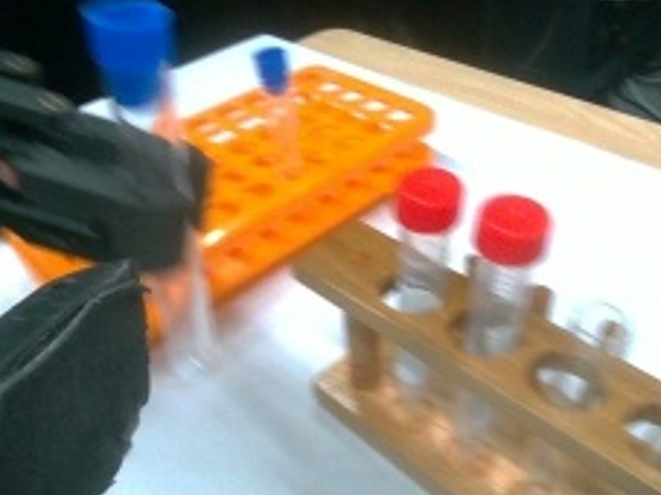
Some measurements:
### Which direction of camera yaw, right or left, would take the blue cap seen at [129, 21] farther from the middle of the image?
right

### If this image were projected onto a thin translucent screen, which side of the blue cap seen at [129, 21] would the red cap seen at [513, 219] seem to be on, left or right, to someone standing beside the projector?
right

